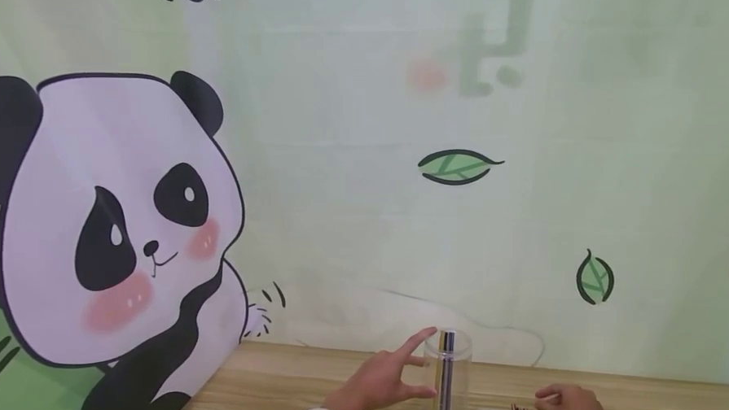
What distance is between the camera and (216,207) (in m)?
0.782

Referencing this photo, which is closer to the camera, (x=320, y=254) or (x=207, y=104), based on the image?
(x=207, y=104)

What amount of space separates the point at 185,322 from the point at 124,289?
7.96 inches

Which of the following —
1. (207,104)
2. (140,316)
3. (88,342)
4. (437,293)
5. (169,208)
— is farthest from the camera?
(437,293)

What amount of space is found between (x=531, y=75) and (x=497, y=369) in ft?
2.017

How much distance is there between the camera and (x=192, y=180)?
692 millimetres

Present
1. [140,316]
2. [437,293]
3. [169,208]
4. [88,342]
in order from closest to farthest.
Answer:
[88,342] → [140,316] → [169,208] → [437,293]

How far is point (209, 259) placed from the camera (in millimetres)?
762

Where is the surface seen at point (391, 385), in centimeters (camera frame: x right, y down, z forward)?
(3.8, 28.4, 57.4)

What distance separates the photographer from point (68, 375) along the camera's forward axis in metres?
0.478

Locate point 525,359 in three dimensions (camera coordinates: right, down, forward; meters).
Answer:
(0.325, 0.349, 0.811)

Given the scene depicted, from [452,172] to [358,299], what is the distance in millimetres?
337

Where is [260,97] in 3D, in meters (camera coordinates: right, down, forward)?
(-0.171, -0.197, 0.733)

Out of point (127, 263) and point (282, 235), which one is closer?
point (127, 263)

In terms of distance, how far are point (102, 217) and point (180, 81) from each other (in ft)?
0.909

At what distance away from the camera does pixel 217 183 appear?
77.5 centimetres

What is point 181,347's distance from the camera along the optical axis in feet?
2.301

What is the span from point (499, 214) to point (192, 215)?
1.714 feet

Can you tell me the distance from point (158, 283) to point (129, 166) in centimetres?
18.9

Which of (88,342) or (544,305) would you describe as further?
(544,305)

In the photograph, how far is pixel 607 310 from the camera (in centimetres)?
74.8

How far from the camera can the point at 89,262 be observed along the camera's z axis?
475mm

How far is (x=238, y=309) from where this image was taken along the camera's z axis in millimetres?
887
